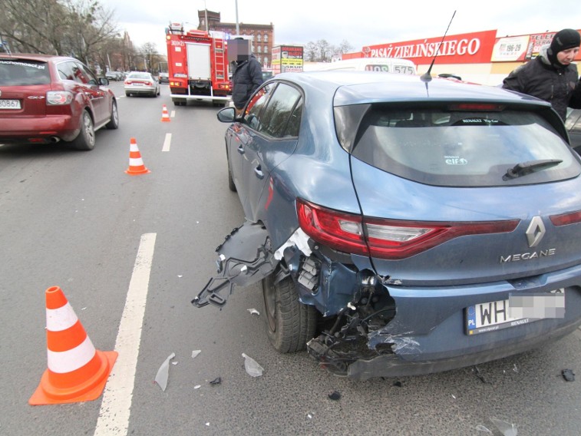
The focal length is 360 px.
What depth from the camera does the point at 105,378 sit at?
2.22 metres

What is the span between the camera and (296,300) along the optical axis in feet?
6.93

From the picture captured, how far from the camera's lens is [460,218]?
1597 millimetres

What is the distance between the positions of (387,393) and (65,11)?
162 ft

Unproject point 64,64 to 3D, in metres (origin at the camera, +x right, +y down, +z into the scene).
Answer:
(-4.41, -3.01, 7.20)

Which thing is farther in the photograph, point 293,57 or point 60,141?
point 293,57

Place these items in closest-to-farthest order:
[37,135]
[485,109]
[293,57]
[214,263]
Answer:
[485,109]
[214,263]
[37,135]
[293,57]

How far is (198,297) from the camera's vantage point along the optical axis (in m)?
2.38

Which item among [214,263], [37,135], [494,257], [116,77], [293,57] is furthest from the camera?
[116,77]

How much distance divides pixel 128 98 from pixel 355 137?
2240 centimetres

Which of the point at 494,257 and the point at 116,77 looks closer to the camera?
the point at 494,257

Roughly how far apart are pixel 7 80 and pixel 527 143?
7691 millimetres

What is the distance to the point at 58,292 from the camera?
2.07 metres

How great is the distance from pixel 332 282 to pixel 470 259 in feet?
2.13

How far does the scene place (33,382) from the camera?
219cm

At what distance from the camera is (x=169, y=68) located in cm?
1664

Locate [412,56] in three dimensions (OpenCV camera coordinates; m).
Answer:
(10.28, -13.59, 30.02)

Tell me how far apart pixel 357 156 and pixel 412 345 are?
955 millimetres

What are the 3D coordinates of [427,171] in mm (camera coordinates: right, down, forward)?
(670, -226, 1736)

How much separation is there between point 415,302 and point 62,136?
7.23 metres

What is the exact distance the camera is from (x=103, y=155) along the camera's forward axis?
7479mm

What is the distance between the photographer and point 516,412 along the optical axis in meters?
2.03

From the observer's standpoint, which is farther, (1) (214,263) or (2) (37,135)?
(2) (37,135)
